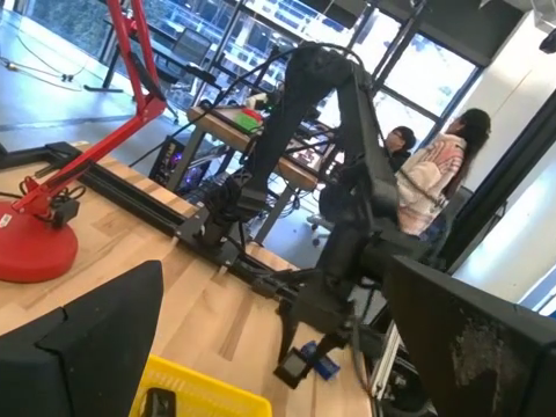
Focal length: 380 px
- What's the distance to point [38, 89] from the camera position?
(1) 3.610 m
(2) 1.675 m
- 1
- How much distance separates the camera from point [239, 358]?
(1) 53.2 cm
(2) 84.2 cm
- 1
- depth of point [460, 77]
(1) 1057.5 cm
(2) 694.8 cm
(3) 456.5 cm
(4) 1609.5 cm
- 3
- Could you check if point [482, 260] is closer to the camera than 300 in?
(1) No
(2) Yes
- 2
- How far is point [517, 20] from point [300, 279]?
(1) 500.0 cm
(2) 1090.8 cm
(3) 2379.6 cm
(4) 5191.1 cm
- 1
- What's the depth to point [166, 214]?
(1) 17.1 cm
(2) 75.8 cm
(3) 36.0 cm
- 2
